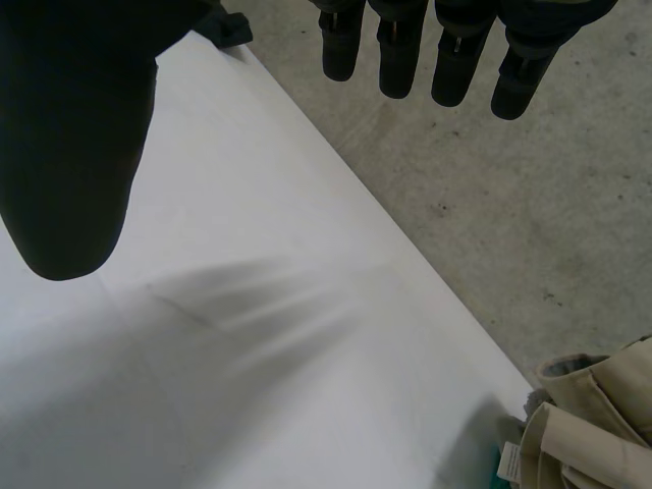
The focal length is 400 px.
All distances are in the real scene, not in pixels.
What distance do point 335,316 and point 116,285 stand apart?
0.18m

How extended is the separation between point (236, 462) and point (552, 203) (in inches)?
22.20

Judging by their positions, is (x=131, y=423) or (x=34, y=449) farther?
(x=131, y=423)

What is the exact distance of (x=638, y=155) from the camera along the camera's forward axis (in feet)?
1.73

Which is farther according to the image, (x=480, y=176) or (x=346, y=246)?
(x=480, y=176)

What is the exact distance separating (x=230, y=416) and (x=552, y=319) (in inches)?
21.56

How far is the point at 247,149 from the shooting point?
438 mm

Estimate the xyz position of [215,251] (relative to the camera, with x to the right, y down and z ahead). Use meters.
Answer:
(-0.074, 0.007, 0.279)

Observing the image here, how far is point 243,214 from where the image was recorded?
34.0 centimetres

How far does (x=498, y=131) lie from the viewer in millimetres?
605

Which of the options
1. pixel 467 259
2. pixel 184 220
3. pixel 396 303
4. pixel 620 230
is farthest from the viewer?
pixel 467 259

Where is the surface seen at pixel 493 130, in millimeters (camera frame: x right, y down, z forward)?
(260, -168, 609)

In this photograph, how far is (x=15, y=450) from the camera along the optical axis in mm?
133

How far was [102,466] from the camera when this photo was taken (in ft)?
0.48

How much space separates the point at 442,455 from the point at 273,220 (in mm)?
237

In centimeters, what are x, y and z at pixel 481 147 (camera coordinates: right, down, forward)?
(24.5, -14.5, 61.8)

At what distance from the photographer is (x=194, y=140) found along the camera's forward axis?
0.37 meters

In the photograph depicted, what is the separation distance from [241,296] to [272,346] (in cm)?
3.9

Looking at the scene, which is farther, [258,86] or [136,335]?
[258,86]

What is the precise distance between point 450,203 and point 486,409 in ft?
1.08

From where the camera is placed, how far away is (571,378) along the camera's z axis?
23.3 centimetres

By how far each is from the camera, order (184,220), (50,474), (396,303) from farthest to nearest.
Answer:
1. (396,303)
2. (184,220)
3. (50,474)

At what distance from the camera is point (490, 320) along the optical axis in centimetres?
62.9
